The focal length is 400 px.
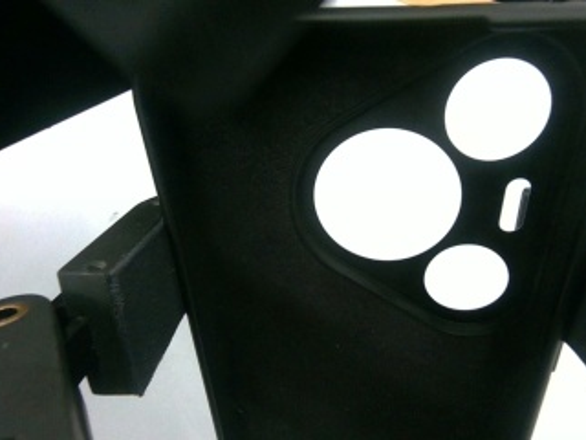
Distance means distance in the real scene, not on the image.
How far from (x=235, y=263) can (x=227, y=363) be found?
1.04 inches

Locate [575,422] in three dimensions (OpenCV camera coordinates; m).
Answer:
(0.128, 0.092, 0.168)

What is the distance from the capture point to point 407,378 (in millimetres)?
81

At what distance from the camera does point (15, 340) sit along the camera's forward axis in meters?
0.064

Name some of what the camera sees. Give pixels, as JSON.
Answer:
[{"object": "black phone case", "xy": [379, 228]}]

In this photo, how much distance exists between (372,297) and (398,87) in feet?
0.127

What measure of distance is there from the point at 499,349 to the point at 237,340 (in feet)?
0.173

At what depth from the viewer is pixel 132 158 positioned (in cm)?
34.0

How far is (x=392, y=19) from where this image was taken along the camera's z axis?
6.0 cm

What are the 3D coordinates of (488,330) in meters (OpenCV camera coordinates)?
(0.037, 0.021, 0.073)

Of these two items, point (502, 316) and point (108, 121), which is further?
point (108, 121)

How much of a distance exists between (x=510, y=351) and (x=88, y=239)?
0.289 m

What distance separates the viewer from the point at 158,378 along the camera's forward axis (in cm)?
22.1

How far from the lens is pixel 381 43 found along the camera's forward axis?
0.062 metres

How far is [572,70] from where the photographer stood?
0.193 feet

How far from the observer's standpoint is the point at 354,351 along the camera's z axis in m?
0.081

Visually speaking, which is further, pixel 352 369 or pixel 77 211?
pixel 77 211
